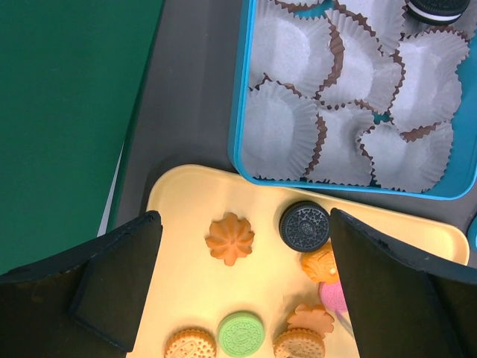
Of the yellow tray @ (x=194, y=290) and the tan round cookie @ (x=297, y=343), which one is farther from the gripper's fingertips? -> The tan round cookie
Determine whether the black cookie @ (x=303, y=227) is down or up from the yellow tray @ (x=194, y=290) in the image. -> Up
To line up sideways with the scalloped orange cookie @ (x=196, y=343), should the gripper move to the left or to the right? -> Left
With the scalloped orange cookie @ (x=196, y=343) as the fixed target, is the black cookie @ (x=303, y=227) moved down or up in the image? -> Down
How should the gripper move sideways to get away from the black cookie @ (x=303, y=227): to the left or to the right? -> Left
